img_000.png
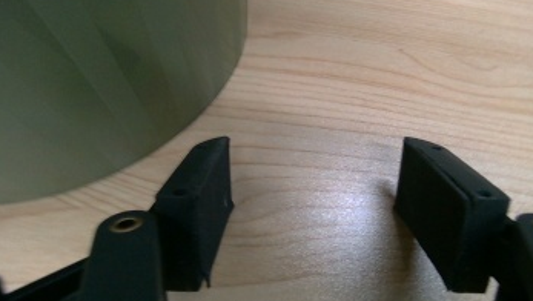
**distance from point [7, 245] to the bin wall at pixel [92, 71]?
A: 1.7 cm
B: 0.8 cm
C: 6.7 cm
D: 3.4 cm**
C

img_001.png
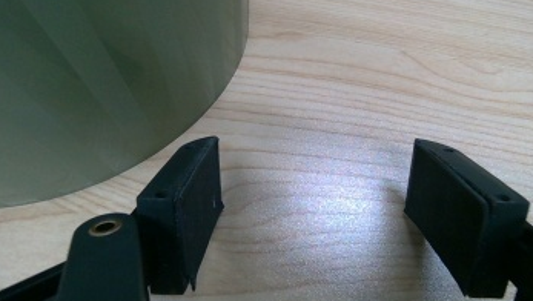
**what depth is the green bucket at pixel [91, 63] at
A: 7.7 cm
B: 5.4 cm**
A

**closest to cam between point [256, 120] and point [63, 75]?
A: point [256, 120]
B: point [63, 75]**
B

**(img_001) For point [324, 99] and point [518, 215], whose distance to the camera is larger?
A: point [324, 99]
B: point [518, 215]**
A

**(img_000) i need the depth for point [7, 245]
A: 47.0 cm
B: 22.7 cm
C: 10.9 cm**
C

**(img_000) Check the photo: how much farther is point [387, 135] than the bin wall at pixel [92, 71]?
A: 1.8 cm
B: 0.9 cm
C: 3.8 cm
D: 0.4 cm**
C

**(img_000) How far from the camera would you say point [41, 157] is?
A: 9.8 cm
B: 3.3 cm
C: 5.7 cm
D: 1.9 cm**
A

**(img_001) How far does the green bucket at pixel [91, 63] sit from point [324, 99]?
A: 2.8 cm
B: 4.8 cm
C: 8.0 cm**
C

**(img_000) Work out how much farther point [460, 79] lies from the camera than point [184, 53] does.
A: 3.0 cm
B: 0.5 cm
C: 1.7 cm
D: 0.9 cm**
A

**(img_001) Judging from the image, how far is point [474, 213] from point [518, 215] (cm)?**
0.7 cm.

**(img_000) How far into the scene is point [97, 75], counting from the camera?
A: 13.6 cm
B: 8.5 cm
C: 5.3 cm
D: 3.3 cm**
B

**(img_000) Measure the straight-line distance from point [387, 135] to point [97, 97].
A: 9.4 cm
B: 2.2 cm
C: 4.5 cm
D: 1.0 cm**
A

